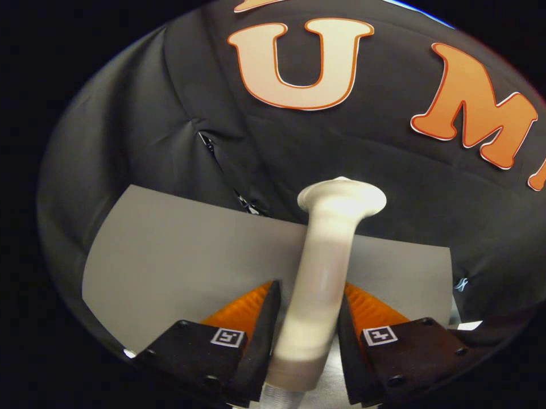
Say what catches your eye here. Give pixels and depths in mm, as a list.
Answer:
- garment steamer (324,267): 118 mm
- grey tabletop (176,256): 183 mm

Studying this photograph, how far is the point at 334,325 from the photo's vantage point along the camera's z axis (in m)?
0.091

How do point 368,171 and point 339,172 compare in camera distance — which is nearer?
point 368,171

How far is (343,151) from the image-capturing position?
0.431 meters

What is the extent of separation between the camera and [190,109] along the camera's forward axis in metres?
0.502

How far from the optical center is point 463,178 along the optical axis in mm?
272

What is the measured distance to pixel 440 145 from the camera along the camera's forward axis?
260 mm

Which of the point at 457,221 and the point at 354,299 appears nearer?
the point at 354,299

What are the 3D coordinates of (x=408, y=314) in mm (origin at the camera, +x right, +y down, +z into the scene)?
(115, 114, 104)

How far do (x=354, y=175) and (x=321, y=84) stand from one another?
299 mm

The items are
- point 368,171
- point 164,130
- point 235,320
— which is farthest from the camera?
point 164,130

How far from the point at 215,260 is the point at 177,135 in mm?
575

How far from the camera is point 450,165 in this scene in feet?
0.912

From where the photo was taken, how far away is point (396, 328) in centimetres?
5.2

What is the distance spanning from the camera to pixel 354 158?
0.432m

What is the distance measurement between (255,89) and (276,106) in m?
0.075

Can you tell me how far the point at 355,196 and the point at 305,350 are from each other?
0.142 metres

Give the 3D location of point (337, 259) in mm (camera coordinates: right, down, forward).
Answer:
(44, 45, 120)
